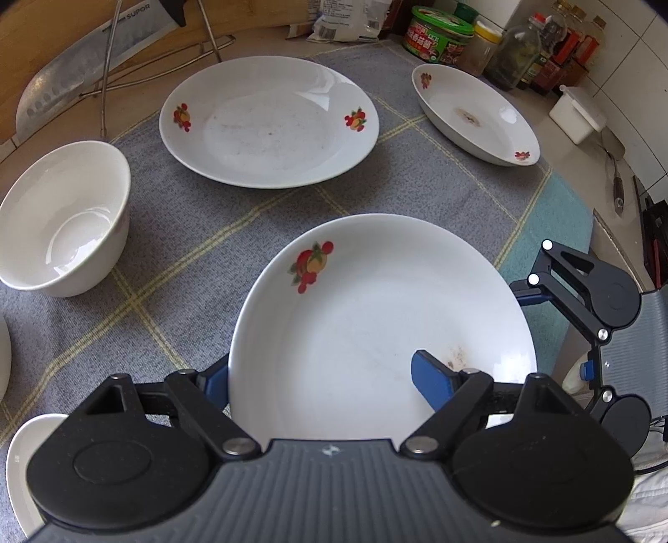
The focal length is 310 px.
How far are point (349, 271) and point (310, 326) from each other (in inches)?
1.44

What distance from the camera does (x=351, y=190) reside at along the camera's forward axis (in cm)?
24.1

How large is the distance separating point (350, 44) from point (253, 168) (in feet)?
0.976

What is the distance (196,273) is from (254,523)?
6.82 inches

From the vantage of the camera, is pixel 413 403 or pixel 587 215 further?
pixel 587 215

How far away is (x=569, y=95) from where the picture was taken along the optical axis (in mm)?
373

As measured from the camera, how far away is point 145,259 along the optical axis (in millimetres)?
184

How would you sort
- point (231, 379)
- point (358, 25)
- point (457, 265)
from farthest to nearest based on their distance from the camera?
point (358, 25) → point (457, 265) → point (231, 379)

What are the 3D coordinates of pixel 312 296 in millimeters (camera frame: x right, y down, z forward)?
(-10, 8, 159)

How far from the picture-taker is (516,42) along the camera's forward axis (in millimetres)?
332

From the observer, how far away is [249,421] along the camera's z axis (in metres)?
0.121

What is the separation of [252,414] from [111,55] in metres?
0.301

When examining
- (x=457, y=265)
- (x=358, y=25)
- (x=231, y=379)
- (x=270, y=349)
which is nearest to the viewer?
(x=231, y=379)

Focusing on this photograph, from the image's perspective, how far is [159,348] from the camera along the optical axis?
0.542 feet

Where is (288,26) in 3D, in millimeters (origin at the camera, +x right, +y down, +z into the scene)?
(-63, -379, 351)

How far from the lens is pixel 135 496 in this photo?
1.54 inches

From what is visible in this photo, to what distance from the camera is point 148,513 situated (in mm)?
36

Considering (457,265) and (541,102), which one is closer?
(457,265)

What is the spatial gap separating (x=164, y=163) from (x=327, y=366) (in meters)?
0.199

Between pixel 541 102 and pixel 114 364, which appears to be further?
pixel 541 102

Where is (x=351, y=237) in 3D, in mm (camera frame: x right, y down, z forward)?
(11, -22, 163)

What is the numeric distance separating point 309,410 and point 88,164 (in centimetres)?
21.2

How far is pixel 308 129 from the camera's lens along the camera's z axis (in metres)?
0.252
